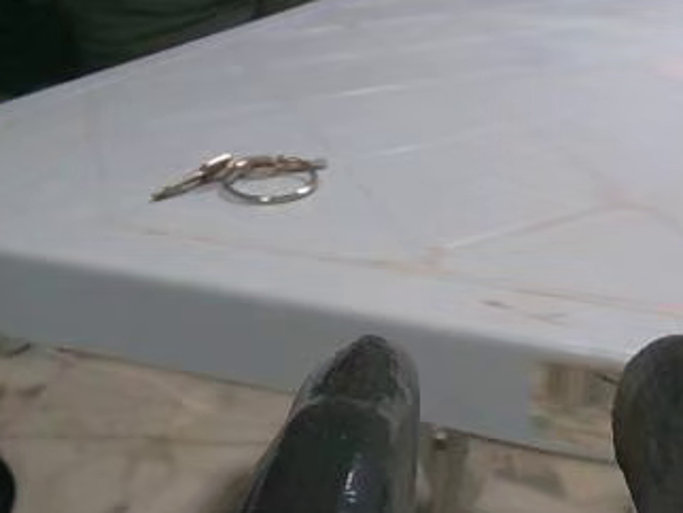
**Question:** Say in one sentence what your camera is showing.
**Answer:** A small bunch of keys on a metal ring lies on a scuffed white surface, with my dark gripper fingers in front of it.

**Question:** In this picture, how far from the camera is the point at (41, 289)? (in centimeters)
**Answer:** 32.8 centimetres

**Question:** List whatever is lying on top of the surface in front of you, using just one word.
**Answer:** Keys

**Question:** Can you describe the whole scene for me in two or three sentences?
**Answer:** I see a pale, scuffed surface with faint brownish marks, and a metal ring with keys lies on it towards the left. My dark, shiny gripper fingers reach in from the bottom of the view. Below the edge of the surface is a beige, tile-like floor, and there is something dark in the top left corner.

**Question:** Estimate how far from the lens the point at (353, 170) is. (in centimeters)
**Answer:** 40.0 centimetres

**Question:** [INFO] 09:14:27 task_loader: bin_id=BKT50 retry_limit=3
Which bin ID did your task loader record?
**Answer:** The bin ID is BKT50.

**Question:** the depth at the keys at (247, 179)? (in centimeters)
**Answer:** 39.7 centimetres

